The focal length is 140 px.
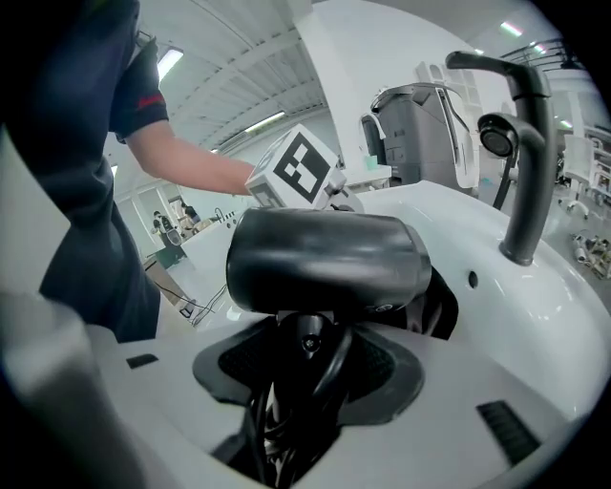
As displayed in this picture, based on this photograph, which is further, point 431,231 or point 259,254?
point 431,231

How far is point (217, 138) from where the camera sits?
10.350 feet

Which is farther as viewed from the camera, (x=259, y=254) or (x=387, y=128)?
(x=387, y=128)

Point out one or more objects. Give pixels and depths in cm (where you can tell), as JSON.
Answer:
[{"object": "faucet", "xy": [529, 143]}, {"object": "barrel", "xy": [330, 258], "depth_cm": 8.0}]

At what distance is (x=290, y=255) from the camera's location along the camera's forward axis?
0.080m

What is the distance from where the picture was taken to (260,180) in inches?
4.48

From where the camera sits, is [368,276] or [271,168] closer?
[368,276]

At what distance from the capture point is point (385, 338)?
66 mm

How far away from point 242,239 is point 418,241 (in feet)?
0.398

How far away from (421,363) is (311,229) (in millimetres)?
87

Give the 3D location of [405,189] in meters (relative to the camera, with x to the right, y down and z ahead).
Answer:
(0.266, -0.158, 0.337)

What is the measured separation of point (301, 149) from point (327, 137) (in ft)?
15.729

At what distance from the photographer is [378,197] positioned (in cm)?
34.8

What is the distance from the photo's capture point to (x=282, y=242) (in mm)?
82

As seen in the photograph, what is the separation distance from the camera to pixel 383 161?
1176 millimetres

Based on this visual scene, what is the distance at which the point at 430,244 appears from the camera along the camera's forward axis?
194mm

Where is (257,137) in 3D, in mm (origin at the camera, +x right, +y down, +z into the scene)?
(-1657, -3616, 3923)

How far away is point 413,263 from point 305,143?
13.4cm
